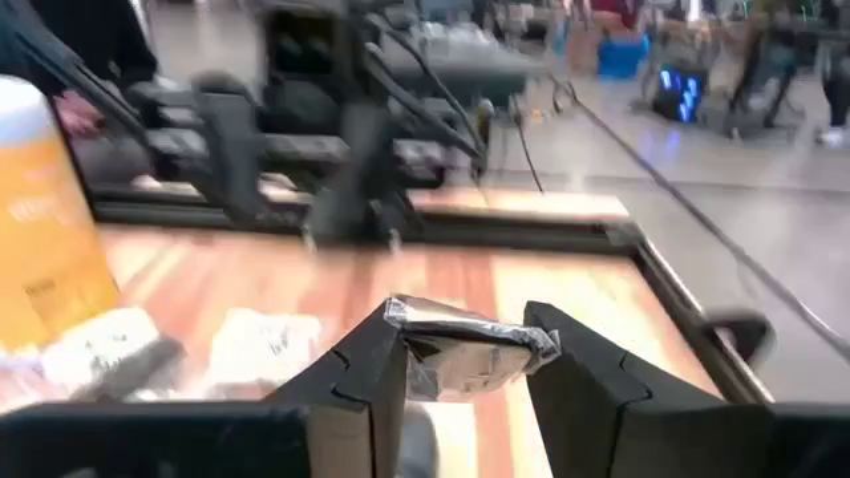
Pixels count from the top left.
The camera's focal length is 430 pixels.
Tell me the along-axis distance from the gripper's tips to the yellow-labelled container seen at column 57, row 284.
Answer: About 21.3 cm.
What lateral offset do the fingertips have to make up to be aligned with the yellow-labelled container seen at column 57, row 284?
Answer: My estimate is 30.6 cm to the left.
